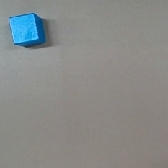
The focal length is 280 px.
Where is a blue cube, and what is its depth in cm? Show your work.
Location: (27, 29)
Endpoints: (24, 14), (30, 46)
Size in pixels = √((30 - 24)² + (46 - 14)²) = 33 px
Real size ≈ 5.8 cm
Distance from the camera = focal length × real size / size in pixels = 280 × 5.8 / 33 = 49.2 cm
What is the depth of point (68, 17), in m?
0.546
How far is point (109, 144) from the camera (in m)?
0.590
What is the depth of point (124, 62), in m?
0.558
